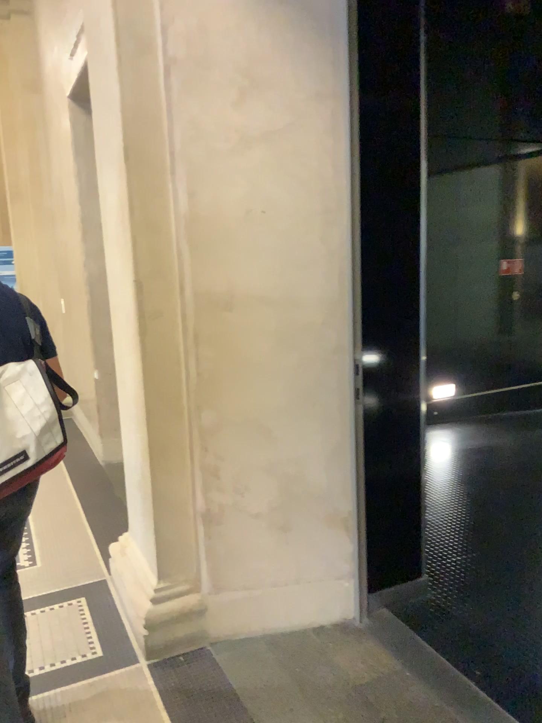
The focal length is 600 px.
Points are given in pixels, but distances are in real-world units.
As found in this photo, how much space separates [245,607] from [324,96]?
6.70 feet

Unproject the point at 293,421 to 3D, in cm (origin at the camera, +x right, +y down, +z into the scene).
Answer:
(9, 25, 240)

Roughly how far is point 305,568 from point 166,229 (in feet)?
4.87

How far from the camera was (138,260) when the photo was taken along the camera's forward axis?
7.37 ft

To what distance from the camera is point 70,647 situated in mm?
2486

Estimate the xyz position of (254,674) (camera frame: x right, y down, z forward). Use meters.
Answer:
(-0.07, 1.18, 2.25)

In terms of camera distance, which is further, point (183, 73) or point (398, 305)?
point (398, 305)

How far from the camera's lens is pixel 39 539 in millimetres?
3287

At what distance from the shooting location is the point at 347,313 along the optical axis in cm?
235

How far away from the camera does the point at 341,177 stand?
89.3 inches

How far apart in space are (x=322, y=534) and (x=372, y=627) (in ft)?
1.51

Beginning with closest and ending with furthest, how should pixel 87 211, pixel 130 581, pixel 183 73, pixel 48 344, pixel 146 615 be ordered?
pixel 48 344 < pixel 183 73 < pixel 146 615 < pixel 130 581 < pixel 87 211

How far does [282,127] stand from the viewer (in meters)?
2.20

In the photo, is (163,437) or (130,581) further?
(130,581)

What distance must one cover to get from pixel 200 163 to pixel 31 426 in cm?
113

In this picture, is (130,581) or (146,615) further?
(130,581)

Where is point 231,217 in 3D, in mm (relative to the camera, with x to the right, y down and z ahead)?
(-151, -527, 2230)

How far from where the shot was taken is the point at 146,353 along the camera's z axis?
2318mm

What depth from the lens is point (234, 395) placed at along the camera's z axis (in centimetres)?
235

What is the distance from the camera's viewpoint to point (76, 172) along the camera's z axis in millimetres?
4410

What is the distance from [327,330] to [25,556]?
193 cm

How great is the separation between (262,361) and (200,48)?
1.15 metres

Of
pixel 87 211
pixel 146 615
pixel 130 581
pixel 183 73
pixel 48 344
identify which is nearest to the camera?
pixel 48 344
